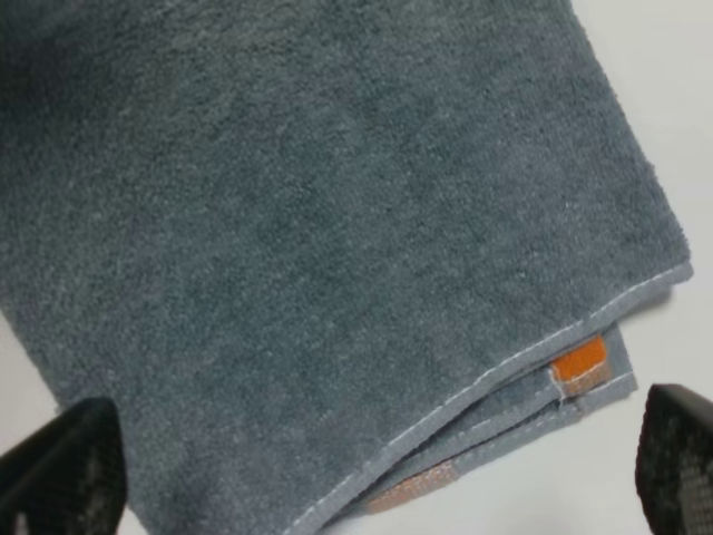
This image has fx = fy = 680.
The distance between the camera and the point at (291, 465) comes out to 205 mm.
The distance from the camera to the small orange tag at (579, 359) is 218 mm.
Ranking the point at (614, 396) and the point at (109, 147) by depth, the farther comes out as the point at (614, 396).
The depth of the point at (69, 371) is 193 mm.
